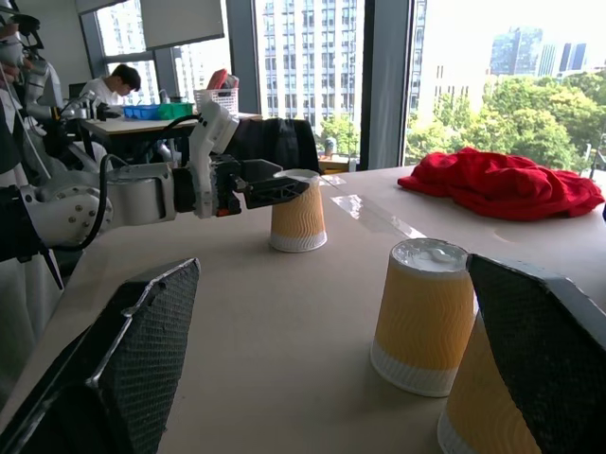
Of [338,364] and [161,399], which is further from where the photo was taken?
[338,364]

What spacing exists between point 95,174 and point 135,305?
0.327 metres

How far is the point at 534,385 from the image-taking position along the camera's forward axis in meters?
0.073

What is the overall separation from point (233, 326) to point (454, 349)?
6.82 inches

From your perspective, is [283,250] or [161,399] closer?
[161,399]

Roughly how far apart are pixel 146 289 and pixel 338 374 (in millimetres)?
222

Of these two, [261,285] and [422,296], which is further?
[261,285]

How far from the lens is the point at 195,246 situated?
46.0 cm

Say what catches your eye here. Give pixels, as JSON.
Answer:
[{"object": "person", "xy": [111, 87]}]

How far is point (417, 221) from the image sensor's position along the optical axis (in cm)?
53.5

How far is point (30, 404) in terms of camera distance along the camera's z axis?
0.185ft

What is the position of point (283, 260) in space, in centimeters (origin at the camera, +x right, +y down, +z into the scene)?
(-1.1, 4.0, 43.0)

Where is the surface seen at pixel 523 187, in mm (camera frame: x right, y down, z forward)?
(327, -54, 528)

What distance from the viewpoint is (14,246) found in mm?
308

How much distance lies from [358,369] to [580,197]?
471 millimetres

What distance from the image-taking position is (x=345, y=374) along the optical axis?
0.267 meters

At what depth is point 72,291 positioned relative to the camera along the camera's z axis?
36.3cm

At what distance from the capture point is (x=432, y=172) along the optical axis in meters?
0.638
